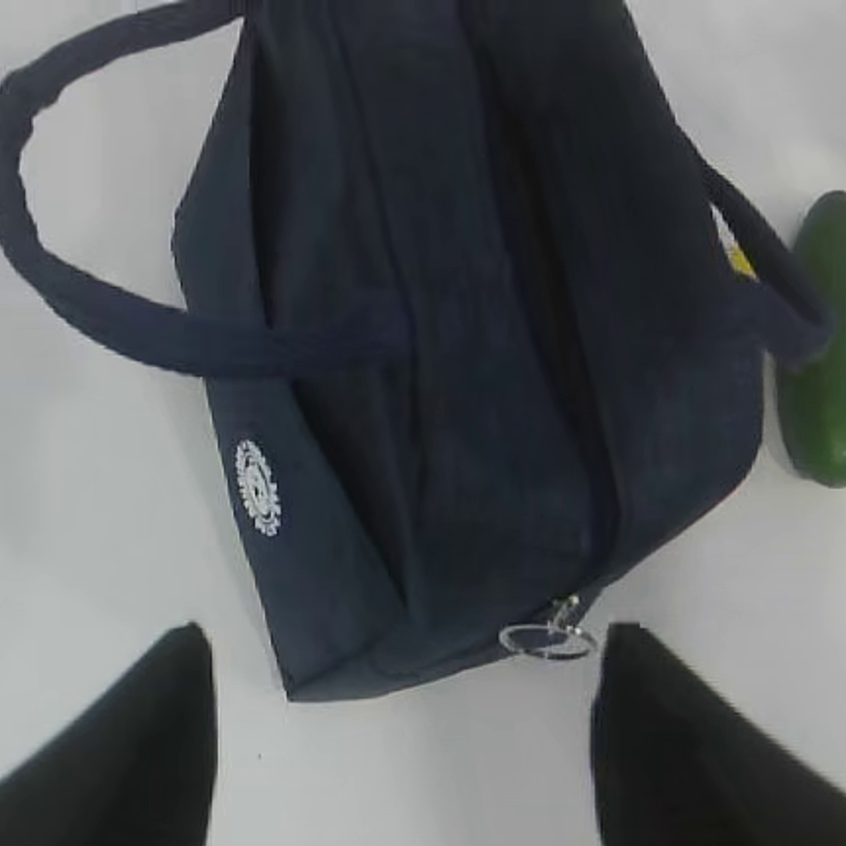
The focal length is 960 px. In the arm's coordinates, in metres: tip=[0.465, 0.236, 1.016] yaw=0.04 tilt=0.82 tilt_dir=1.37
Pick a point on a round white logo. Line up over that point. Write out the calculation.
Round white logo: pixel (260, 495)
Where the gripper would land: (224, 809)
Offset right in the image: about -0.001 m
Offset up in the image: about 0.095 m
Image right, in the arm's axes = (cos(yaw), sin(yaw)) = (cos(0.04), sin(0.04)) = (0.999, 0.040)
Image up, in the arm's axes = (-sin(yaw), cos(yaw)) = (-0.040, 0.999)
Move = offset right * image right + offset up * image up = -0.001 * (0.999, 0.040) + 0.095 * (-0.040, 0.999) = (-0.005, 0.095) m
Target = tip + move = (0.465, 0.236) + (-0.005, 0.095) = (0.460, 0.331) m
Length of the move = sqrt((-0.005)^2 + 0.095^2) = 0.095 m
Lined up already (within 0.02 m)? 0.095 >= 0.02, so no
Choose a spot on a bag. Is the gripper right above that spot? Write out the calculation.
Bag: pixel (474, 332)
Where the gripper would land: (224, 809)
Offset right in the image: about 0.035 m
Offset up in the image: about 0.096 m
Image right, in the arm's axes = (cos(yaw), sin(yaw)) = (cos(0.04), sin(0.04)) = (0.999, 0.040)
Image up, in the arm's axes = (-sin(yaw), cos(yaw)) = (-0.040, 0.999)
Move = offset right * image right + offset up * image up = 0.035 * (0.999, 0.040) + 0.096 * (-0.040, 0.999) = (0.031, 0.097) m
Target = tip + move = (0.465, 0.236) + (0.031, 0.097) = (0.496, 0.333) m
Length of the move = sqrt(0.031^2 + 0.097^2) = 0.102 m
Lined up (within 0.02 m)? 0.102 >= 0.02, so no
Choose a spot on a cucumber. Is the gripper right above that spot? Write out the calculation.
Cucumber: pixel (823, 397)
Where the gripper would land: (224, 809)
Offset right in the image: about 0.261 m
Offset up in the image: about 0.183 m
Image right, in the arm's axes = (cos(yaw), sin(yaw)) = (cos(0.04), sin(0.04)) = (0.999, 0.040)
Image up, in the arm's axes = (-sin(yaw), cos(yaw)) = (-0.040, 0.999)
Move = offset right * image right + offset up * image up = 0.261 * (0.999, 0.040) + 0.183 * (-0.040, 0.999) = (0.253, 0.193) m
Target = tip + move = (0.465, 0.236) + (0.253, 0.193) = (0.718, 0.429) m
Length of the move = sqrt(0.253^2 + 0.193^2) = 0.318 m
Lined up (within 0.02 m)? 0.318 >= 0.02, so no
